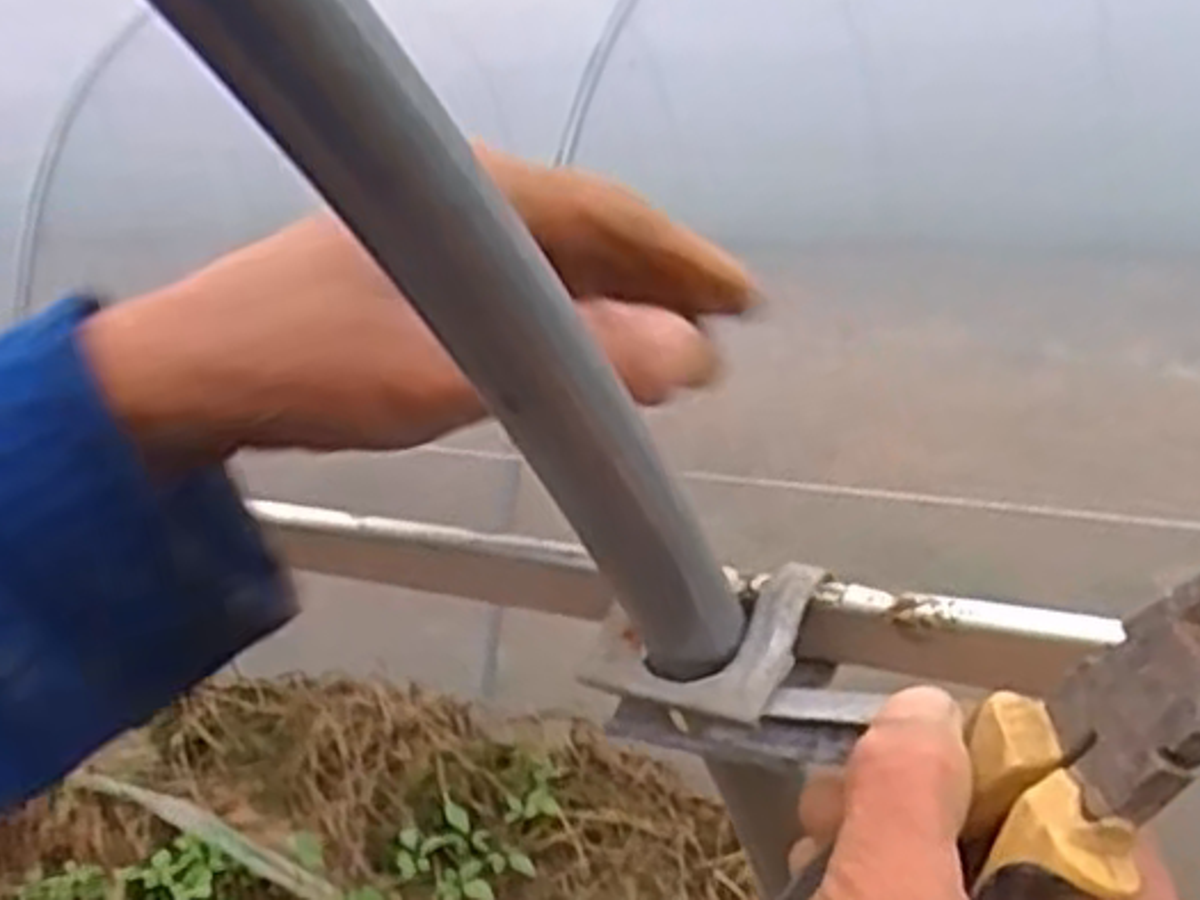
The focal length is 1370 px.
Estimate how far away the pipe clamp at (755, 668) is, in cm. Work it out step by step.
Edge pixels: (613, 693), (882, 695)
True size: about 6.5 cm
Apparent size = sqrt((882 - 613)^2 + (695 - 693)^2) = 269 px
Distance = focal length * true size / apparent size = 1370 * 6.5 / 269 = 33.1 cm
